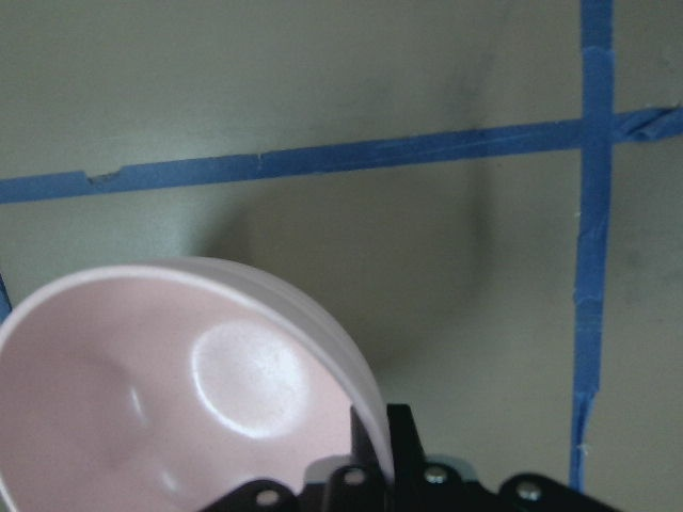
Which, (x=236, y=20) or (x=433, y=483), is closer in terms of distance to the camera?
(x=433, y=483)

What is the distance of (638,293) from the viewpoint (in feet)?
0.592

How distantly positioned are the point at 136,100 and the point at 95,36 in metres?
0.025

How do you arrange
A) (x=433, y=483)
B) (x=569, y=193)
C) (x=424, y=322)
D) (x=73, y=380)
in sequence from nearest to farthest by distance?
(x=433, y=483)
(x=73, y=380)
(x=569, y=193)
(x=424, y=322)

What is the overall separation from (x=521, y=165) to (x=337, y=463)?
11.5 centimetres

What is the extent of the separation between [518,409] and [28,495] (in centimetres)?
17.1

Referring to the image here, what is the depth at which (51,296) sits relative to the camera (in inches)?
4.85

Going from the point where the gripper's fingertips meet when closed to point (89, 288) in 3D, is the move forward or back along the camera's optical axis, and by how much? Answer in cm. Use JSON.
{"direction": "back", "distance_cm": 2.8}

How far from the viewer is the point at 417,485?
0.361 ft

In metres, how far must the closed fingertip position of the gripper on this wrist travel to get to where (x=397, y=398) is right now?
0.046

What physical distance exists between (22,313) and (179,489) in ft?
0.288

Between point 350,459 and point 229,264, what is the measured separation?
0.217ft

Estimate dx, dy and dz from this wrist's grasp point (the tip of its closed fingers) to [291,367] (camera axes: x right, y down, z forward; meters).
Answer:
(-0.031, -0.018, 0.018)

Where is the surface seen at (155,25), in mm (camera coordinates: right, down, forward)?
(-65, -81, 172)

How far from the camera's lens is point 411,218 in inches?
7.16

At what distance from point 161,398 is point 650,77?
0.198 metres

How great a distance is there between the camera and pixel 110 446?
0.163 metres

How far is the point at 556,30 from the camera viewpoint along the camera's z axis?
0.158 m

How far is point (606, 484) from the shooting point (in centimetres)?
20.6

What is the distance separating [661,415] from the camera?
19.4cm

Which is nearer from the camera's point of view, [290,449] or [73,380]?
[73,380]

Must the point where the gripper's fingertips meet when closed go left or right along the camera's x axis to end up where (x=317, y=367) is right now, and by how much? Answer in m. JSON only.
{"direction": "left", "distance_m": 0.021}

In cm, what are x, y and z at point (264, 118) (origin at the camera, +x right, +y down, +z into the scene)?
(-2.8, -5.0, 17.7)

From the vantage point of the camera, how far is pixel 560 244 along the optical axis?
178 mm

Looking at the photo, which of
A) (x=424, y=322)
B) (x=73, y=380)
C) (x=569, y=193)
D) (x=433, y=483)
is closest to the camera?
(x=433, y=483)

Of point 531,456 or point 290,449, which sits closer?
point 290,449

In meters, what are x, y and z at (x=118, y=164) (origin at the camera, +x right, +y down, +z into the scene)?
(-0.086, -0.036, 0.189)
